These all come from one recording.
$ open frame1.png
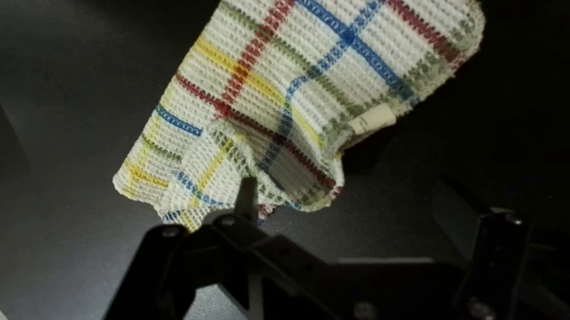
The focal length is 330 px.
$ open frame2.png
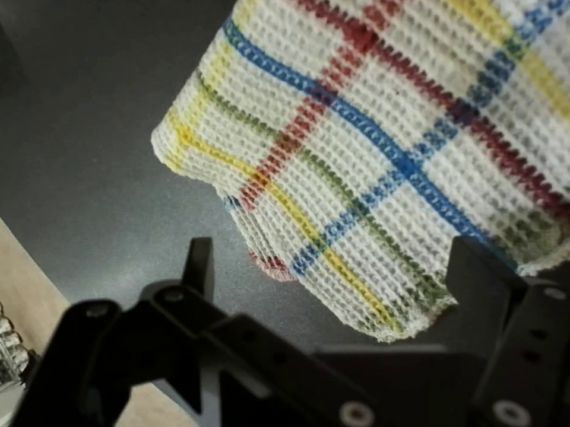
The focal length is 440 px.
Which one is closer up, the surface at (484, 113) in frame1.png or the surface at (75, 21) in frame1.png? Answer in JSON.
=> {"result": "surface at (484, 113) in frame1.png"}
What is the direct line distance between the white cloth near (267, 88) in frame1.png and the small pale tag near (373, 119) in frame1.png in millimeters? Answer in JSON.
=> {"result_mm": 66}
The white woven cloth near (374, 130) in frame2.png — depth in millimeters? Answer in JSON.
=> {"result_mm": 171}
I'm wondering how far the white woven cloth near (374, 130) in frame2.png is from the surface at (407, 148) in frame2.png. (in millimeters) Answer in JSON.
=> {"result_mm": 15}
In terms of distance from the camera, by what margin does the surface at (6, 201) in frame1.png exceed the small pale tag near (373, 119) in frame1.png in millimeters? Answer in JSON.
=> {"result_mm": 231}
